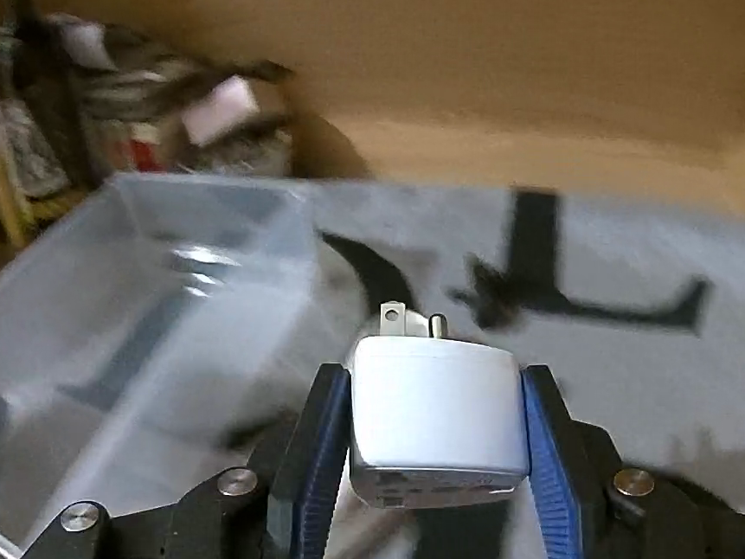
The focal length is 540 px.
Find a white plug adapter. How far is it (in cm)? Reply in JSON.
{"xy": [436, 414], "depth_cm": 10.1}
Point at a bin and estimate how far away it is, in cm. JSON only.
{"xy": [159, 302], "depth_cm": 34.1}
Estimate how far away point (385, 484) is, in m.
0.101
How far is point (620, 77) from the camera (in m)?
0.425
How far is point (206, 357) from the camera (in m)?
0.298
